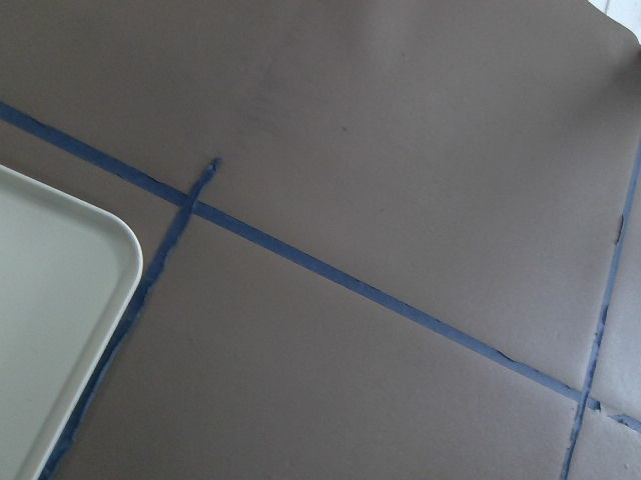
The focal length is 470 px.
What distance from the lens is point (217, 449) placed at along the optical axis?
0.307 meters

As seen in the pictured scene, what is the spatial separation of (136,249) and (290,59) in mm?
183

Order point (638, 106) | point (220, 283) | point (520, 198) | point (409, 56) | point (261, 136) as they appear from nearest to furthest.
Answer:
1. point (220, 283)
2. point (261, 136)
3. point (409, 56)
4. point (520, 198)
5. point (638, 106)

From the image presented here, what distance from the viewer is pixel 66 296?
279 millimetres

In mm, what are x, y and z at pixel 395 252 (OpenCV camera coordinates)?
(60, 8, 375)

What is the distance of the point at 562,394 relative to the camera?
429 mm

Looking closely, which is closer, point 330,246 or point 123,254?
point 123,254

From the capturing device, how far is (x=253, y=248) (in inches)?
12.99

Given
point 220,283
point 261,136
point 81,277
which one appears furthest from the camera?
point 261,136

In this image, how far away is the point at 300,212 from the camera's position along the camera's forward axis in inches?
13.65

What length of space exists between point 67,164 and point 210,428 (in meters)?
0.192

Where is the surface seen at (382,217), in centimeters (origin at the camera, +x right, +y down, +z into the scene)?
(4.9, -2.0, 37.4)

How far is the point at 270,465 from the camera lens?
319 millimetres

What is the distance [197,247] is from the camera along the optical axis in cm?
31.5

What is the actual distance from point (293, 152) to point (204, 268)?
10.9 cm

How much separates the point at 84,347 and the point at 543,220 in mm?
397

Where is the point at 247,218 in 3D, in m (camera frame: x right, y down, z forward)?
(-0.052, -0.017, 0.331)

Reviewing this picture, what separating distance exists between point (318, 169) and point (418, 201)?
9.1cm

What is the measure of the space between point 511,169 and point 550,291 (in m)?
0.120

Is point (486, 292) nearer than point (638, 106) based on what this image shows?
Yes

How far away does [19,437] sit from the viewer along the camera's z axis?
10.30 inches

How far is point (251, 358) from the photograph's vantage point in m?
0.321

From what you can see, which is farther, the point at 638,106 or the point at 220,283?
the point at 638,106
